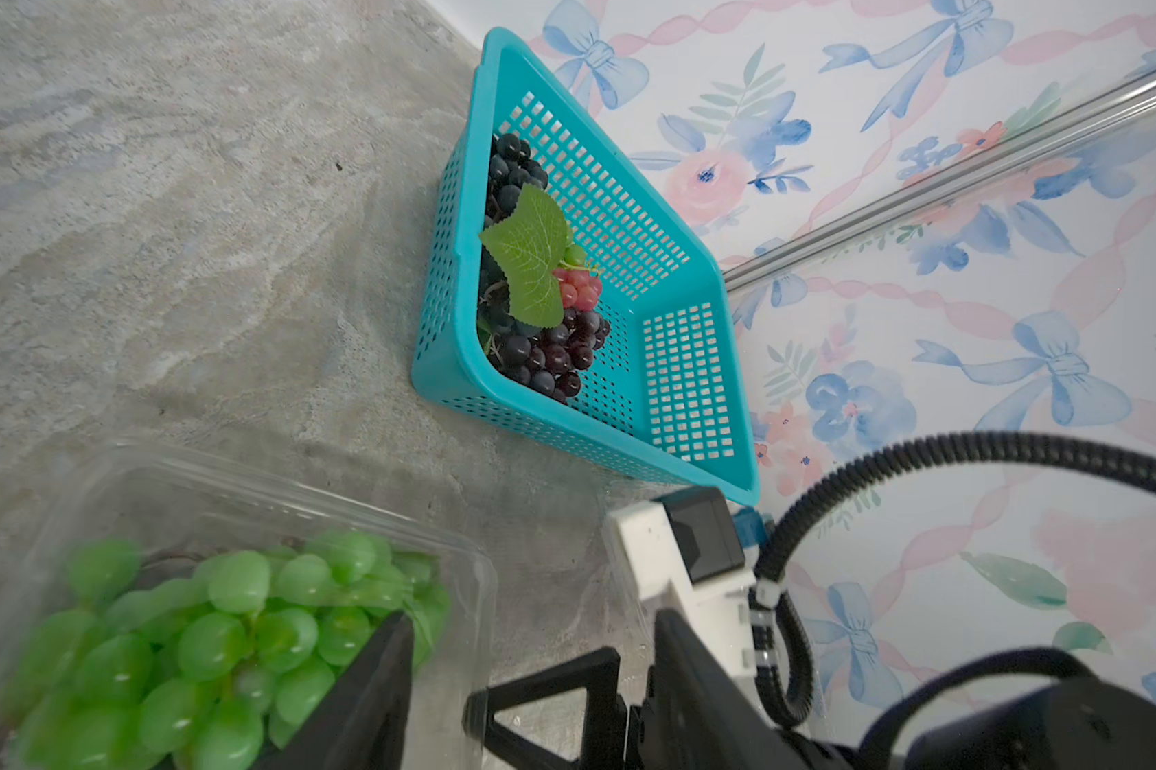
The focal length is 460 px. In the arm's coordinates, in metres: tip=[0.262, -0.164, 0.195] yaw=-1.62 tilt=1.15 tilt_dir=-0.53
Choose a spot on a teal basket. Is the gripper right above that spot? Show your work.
Teal basket: at (657, 419)
Spot straight below the gripper: (247, 625)
Error right in the picture ≈ 0.344 m
Error up in the picture ≈ 0.178 m
Picture right, in the arm's axes = (cos(yaw), sin(yaw)) = (cos(-1.62), sin(-1.62)) = (-0.049, -0.999)
Picture up, in the arm's axes = (-sin(yaw), cos(yaw)) = (0.999, -0.049)
Move = error right × picture right + error up × picture up = 0.344 × (-0.049, -0.999) + 0.178 × (0.999, -0.049) = (0.161, -0.352) m
New position = tip + move = (0.262, -0.164) + (0.161, -0.352) = (0.423, -0.516) m
Distance to move = √(0.161² + (-0.352)²) = 0.387 m
Lined up (within 0.02 m)? 0.387 ≥ 0.02, so no
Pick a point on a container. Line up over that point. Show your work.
Container: at (191, 505)
Spot straight below the gripper: (247, 625)
Error right in the picture ≈ -0.034 m
Error up in the picture ≈ 0.045 m
Picture right, in the arm's axes = (cos(yaw), sin(yaw)) = (cos(-1.62), sin(-1.62)) = (-0.049, -0.999)
Picture up, in the arm's axes = (-sin(yaw), cos(yaw)) = (0.999, -0.049)
Move = error right × picture right + error up × picture up = -0.034 × (-0.049, -0.999) + 0.045 × (0.999, -0.049) = (0.047, 0.032) m
New position = tip + move = (0.262, -0.164) + (0.047, 0.032) = (0.309, -0.132) m
Distance to move = √(0.047² + 0.032²) = 0.057 m
Lined up already (within 0.02 m)? 0.057 ≥ 0.02, so no
